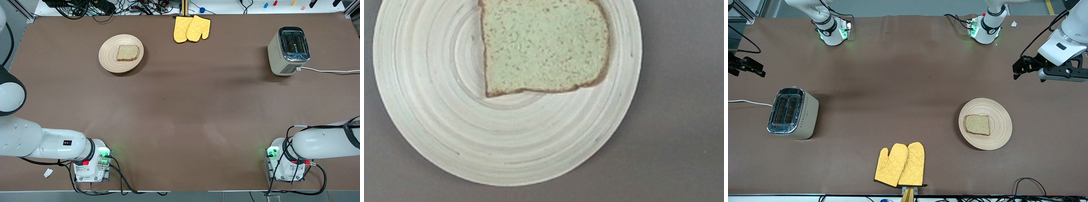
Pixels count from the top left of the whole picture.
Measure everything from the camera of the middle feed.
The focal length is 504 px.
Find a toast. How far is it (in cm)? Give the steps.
Position in the image: (545, 44)
Edge pixels: (483, 46), (610, 39)
Size in the image = sqrt((610 - 483)**2 + (46 - 39)**2) = 127 px
Real size ~ 14.2 cm
Distance from the camera = focal length * real size / size in the image = 504 * 14.2 / 127 = 56.4 cm
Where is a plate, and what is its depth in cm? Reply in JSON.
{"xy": [437, 80], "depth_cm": 59.2}
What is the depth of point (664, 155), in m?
0.610
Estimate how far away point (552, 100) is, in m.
0.585
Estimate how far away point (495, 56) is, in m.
0.572
